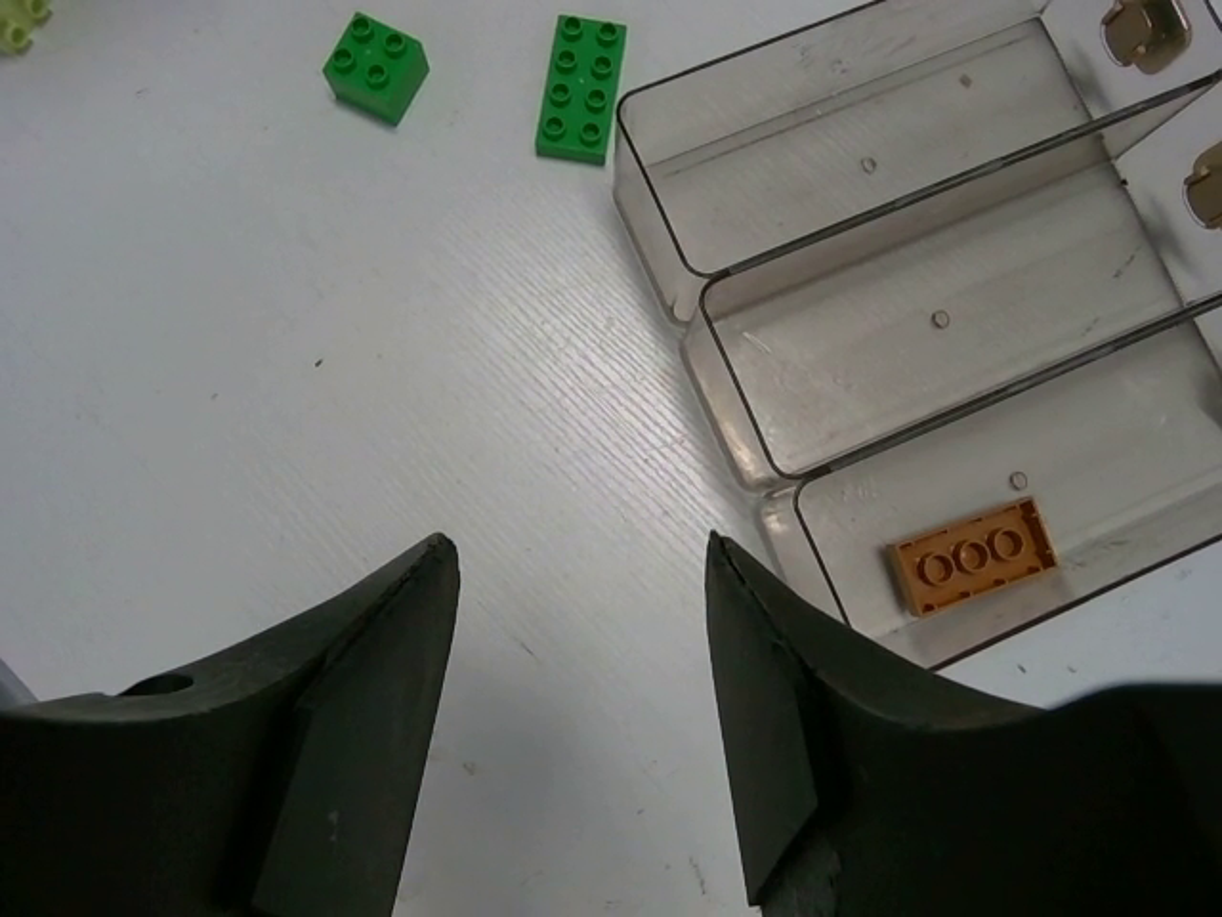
Input: Quick one: tapping the dark green square lego near 375,71 to move it farther from the orange lego near 957,562. right or left side, as seen in the image?
Output: Right.
Input: Working leftmost-first in the camera view, which should be grasped before the other, the dark green square lego near 375,71 or the orange lego near 957,562?
Output: The dark green square lego.
